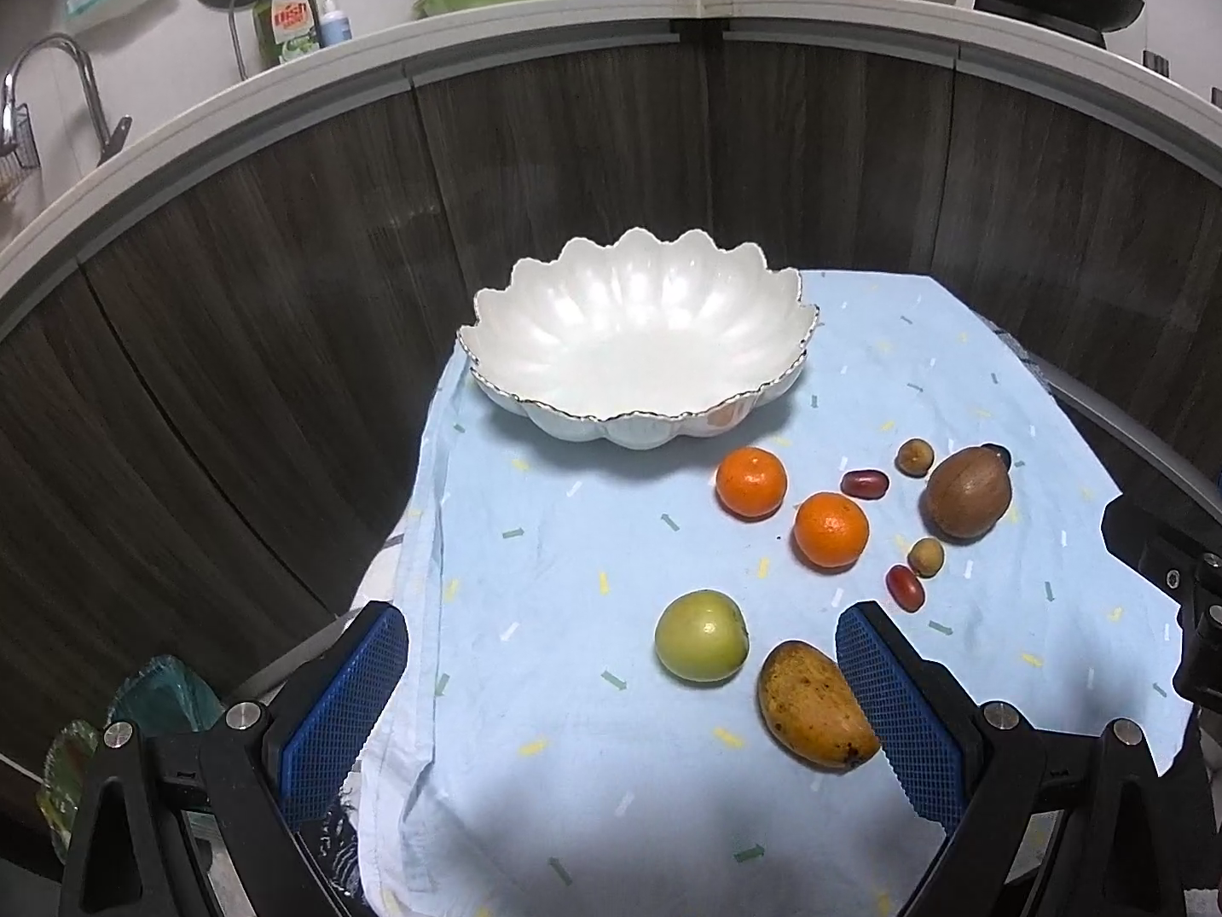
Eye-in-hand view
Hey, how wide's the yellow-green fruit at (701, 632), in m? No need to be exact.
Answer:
About 0.05 meters.
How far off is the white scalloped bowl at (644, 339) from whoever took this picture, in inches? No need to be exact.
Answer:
About 19 inches.
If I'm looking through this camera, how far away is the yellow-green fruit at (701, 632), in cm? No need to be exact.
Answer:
About 24 centimeters.
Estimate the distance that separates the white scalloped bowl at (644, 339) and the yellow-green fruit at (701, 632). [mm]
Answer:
About 308 millimeters.
